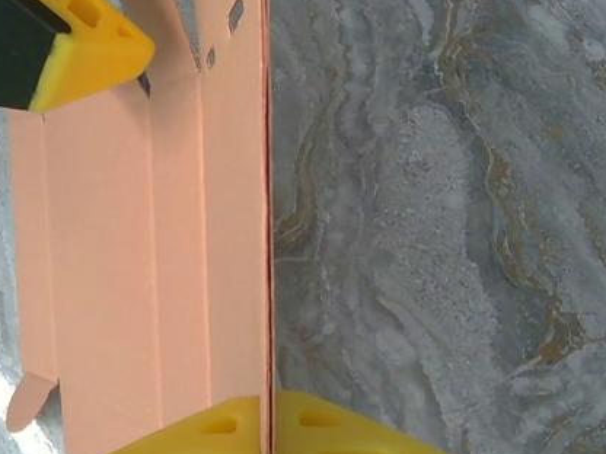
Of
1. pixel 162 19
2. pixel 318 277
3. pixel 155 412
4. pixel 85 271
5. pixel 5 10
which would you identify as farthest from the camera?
pixel 318 277

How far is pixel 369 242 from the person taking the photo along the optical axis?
13.35 inches

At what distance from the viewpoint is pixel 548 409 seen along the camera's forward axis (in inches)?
12.17

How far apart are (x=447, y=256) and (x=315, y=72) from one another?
0.146 metres

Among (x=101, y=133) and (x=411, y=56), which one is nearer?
(x=101, y=133)

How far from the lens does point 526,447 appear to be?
0.305m

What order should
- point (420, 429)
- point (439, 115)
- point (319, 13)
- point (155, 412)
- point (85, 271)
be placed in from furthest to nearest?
point (319, 13) > point (439, 115) > point (420, 429) > point (85, 271) > point (155, 412)

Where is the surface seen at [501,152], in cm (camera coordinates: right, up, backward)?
(11.9, 4.6, -35.0)

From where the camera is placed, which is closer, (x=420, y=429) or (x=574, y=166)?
(x=420, y=429)

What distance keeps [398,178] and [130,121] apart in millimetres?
183

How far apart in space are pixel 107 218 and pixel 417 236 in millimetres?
182

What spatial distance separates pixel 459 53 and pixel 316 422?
33.6cm

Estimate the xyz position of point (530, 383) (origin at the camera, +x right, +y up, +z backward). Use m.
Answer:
(0.120, -0.083, -0.313)

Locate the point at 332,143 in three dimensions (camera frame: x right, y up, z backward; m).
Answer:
(0.018, 0.053, -0.358)

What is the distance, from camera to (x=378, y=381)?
1.040ft

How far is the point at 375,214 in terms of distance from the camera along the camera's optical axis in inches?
13.52

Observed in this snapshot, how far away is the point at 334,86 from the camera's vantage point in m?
0.369

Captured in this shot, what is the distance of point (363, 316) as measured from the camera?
0.327 meters

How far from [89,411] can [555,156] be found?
294mm

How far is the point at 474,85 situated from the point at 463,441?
0.211 metres

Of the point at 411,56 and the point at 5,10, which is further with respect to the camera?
the point at 411,56

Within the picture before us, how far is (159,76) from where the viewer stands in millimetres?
199

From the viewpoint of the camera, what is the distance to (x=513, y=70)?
36.5cm
